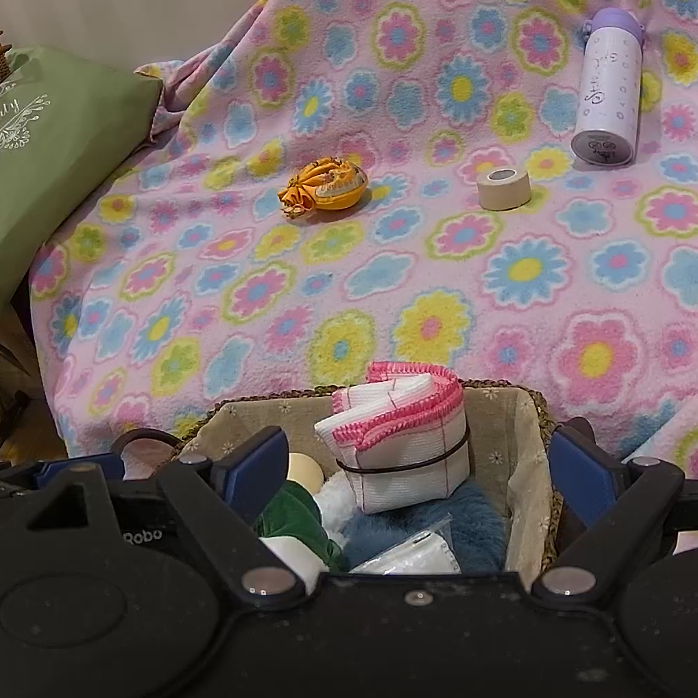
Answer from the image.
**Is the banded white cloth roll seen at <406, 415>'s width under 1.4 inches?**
No.

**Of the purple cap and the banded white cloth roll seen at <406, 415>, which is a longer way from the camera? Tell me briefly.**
I think the purple cap.

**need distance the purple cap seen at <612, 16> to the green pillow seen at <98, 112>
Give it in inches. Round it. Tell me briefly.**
approx 26 inches

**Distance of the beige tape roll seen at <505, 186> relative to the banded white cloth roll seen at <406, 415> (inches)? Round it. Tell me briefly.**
I'd say 10 inches.

